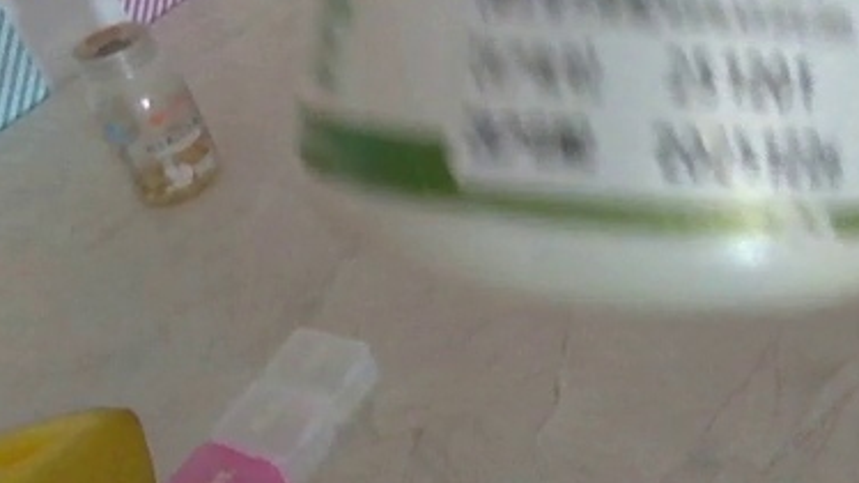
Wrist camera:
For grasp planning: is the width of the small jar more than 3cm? Yes
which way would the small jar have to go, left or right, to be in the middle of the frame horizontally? Right
